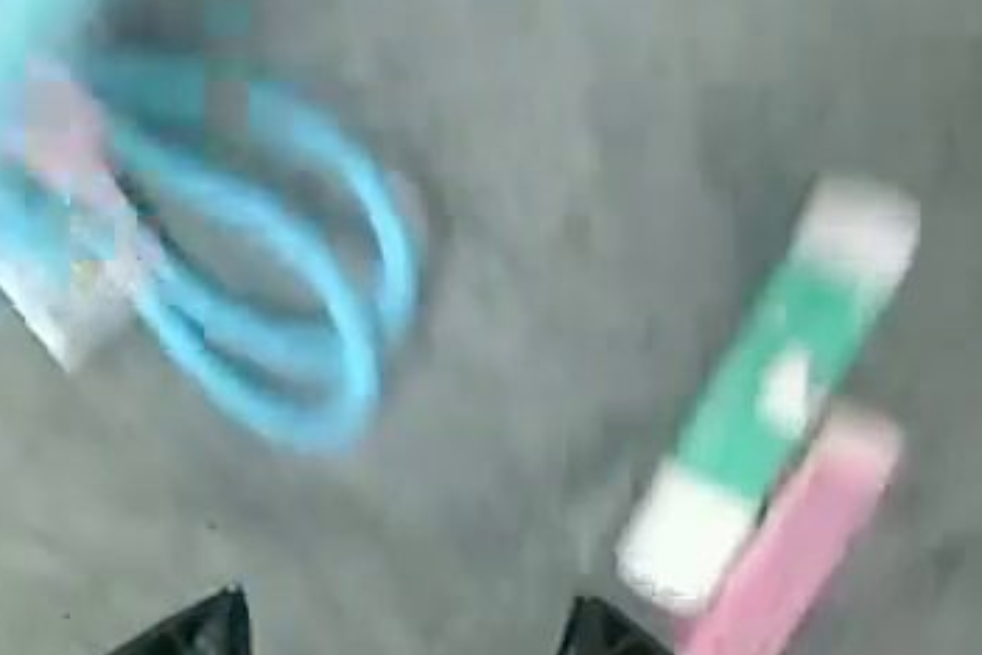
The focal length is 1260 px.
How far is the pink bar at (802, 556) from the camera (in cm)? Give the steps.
Physical span ≈ 1.6 cm
Opposite edges: (760, 526), (828, 574)
Span in the image = √((828 - 760)² + (574 - 526)²) = 83 px
Depth = focal length × physical span / span in the image = 1260 × 1.6 / 83 = 24.3 cm
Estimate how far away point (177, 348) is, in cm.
23.9
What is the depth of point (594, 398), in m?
0.25
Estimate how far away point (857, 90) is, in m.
0.24
